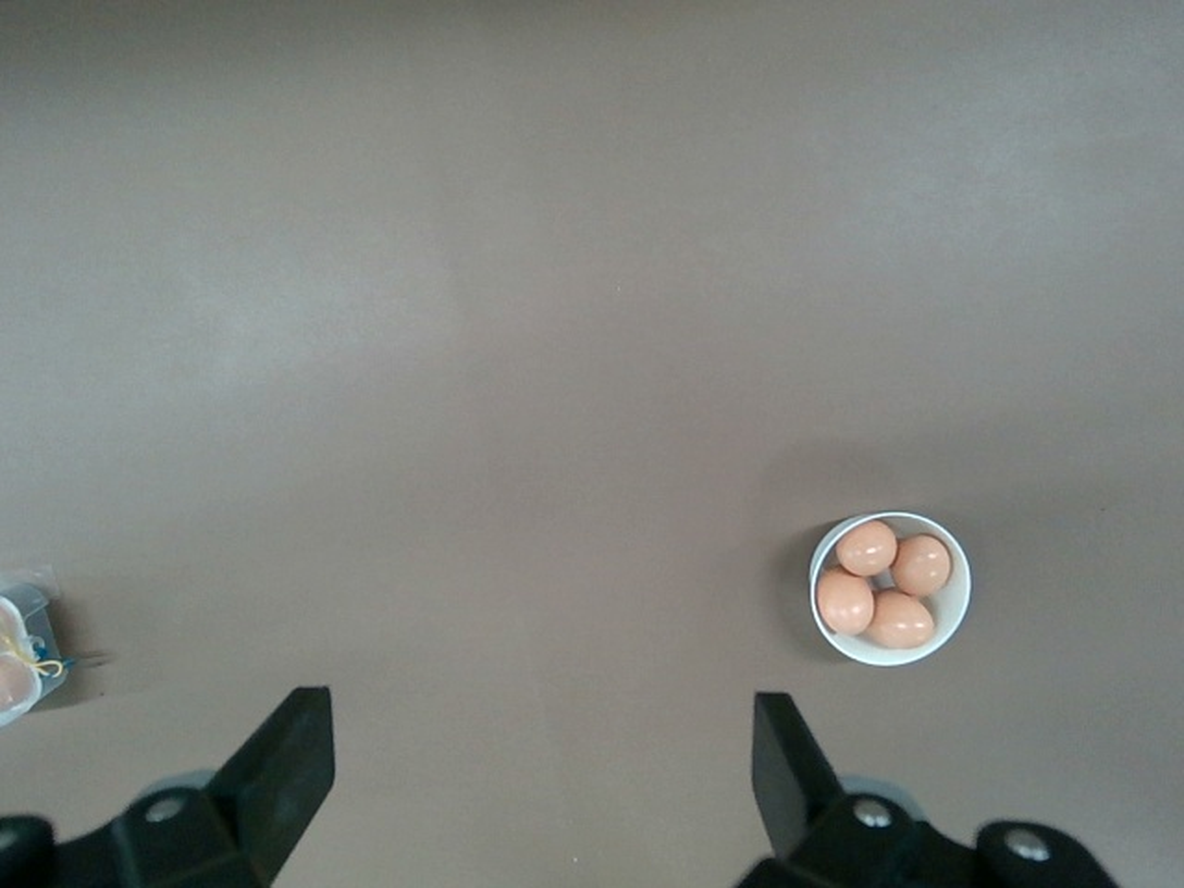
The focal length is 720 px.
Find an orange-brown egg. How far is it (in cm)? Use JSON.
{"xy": [901, 620], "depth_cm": 51.4}
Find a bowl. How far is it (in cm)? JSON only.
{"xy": [948, 602], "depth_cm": 53.4}
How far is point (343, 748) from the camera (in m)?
0.60
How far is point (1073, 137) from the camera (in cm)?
52.1
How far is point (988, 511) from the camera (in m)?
0.56
